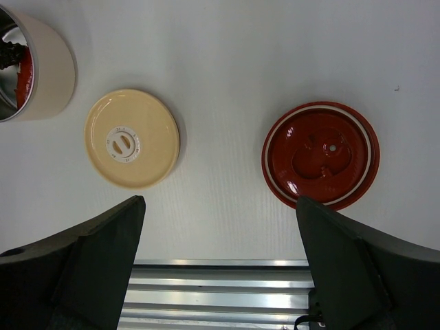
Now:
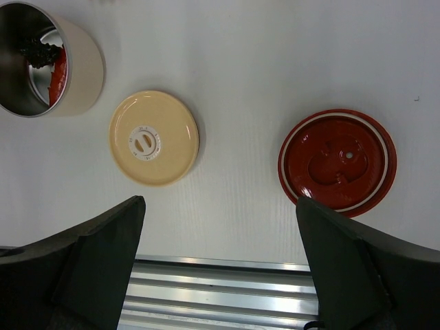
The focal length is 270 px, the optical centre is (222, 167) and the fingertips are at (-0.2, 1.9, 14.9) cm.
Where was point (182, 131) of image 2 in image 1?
[162, 130]
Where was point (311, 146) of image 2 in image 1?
[294, 140]
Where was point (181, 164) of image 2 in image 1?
[163, 165]
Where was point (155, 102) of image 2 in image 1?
[131, 101]
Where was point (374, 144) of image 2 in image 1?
[357, 136]
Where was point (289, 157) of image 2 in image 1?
[272, 152]
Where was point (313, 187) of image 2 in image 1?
[298, 181]
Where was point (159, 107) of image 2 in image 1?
[136, 107]
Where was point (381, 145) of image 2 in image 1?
[364, 136]
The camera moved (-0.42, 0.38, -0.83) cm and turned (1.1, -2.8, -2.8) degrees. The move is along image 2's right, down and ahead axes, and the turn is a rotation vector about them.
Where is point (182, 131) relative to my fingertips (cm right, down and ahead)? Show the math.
Match in image 1: (162, 130)
Lens distortion: small
Corrected for the turn = (162, 130) rotated by (-1.1, 2.8, 2.8) degrees = (178, 133)
Parallax in x = 178 - 182 = -4 px, too small to triangulate
Depth by eye ~ 31.2 cm
Right of the camera = (x - centre x) * depth / focal length = (182 - 222) * 31.2 / 270 = -4.6 cm
Down from the camera = (y - centre y) * depth / focal length = (131 - 167) * 31.2 / 270 = -4.2 cm
Offset = (right, down, depth) - fingertips = (-4.6, -4.2, 31.2) - (-0.2, 1.9, 14.9) = (-4.4, -6.1, 16.3) cm
Between the fingers? no
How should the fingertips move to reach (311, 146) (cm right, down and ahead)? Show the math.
Match in image 1: (294, 140)
Lens distortion: small
Corrected for the turn = (294, 140) rotated by (-1.1, 2.8, 2.8) degrees = (309, 149)
Parallax in y = 149 - 146 = 3 px, too small to triangulate
Depth by eye ~ 28.7 cm
Right of the camera = (x - centre x) * depth / focal length = (311 - 222) * 28.7 / 270 = 9.5 cm
Down from the camera = (y - centre y) * depth / focal length = (146 - 167) * 28.7 / 270 = -2.2 cm
Offset = (right, down, depth) - fingertips = (9.5, -2.2, 28.7) - (-0.2, 1.9, 14.9) = (9.7, -4.1, 13.8) cm
Between the fingers? no
